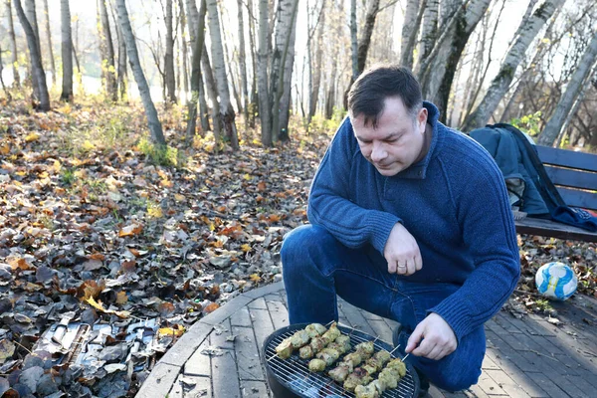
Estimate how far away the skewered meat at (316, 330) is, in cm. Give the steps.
Opposite edges: (306, 332), (325, 326)
Actual size ≈ 10.1 cm
Size in pixels = sqrt((325 - 306)^2 + (332 - 326)^2) = 20 px
Focal length ≈ 430 px
Distance from the camera = focal length * actual size / size in pixels = 430 * 10.1 / 20 = 217.2 cm
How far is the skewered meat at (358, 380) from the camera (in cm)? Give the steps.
Opposite edges: (347, 390), (367, 370)
Actual size ≈ 12.9 cm
Size in pixels = sqrt((367 - 347)^2 + (390 - 370)^2) = 28 px
Distance from the camera = focal length * actual size / size in pixels = 430 * 12.9 / 28 = 198.1 cm
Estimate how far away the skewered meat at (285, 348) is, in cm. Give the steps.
Opposite edges: (285, 338), (285, 359)
Actual size ≈ 9.7 cm
Size in pixels = 359 - 338 = 21 px
Distance from the camera = focal length * actual size / size in pixels = 430 * 9.7 / 21 = 198.6 cm
